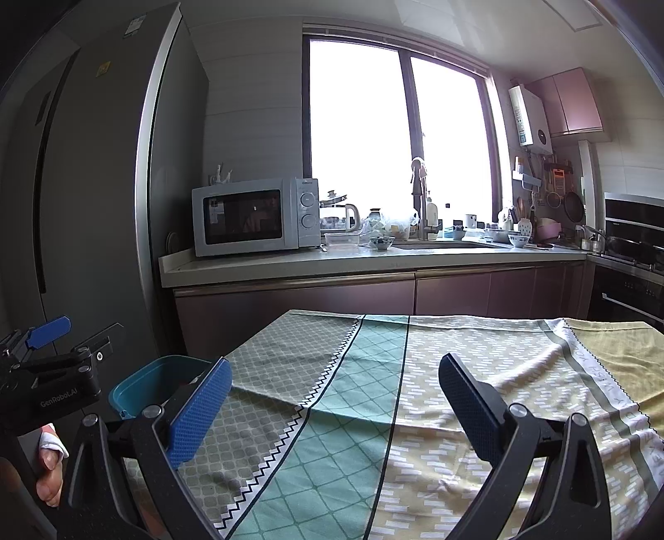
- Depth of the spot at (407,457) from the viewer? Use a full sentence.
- The scene depth at the spot at (407,457) is 17.4 cm.
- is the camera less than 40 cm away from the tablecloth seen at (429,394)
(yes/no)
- Yes.
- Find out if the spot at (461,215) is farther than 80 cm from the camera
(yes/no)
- Yes.
